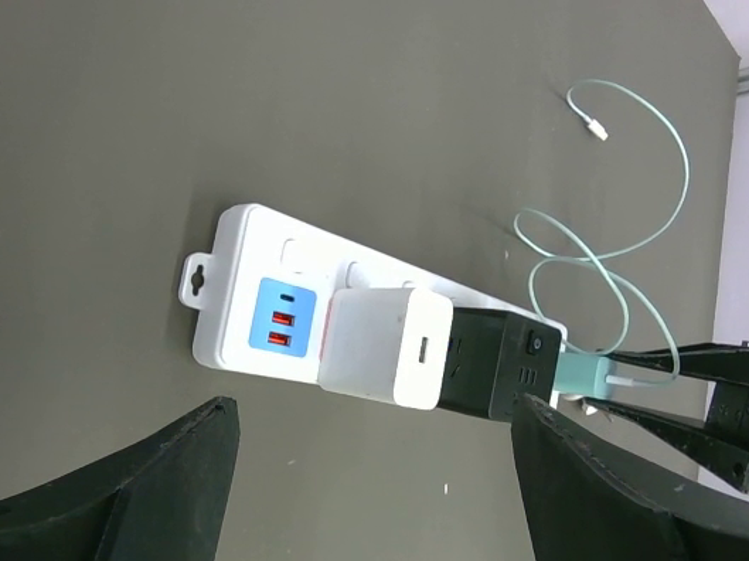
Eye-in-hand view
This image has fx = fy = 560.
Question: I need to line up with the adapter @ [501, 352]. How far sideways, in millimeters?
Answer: Right 67 millimeters.

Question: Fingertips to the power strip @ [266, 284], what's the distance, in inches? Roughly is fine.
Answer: About 5 inches.

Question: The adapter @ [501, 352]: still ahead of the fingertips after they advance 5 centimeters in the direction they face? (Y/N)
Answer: Y.

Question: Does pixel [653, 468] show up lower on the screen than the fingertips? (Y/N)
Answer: Y.

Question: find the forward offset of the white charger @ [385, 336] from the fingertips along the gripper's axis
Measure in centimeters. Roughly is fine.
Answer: About 8 centimeters.

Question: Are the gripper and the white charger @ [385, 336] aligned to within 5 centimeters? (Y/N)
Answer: N.

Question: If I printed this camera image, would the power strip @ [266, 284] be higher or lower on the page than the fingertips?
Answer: Higher.

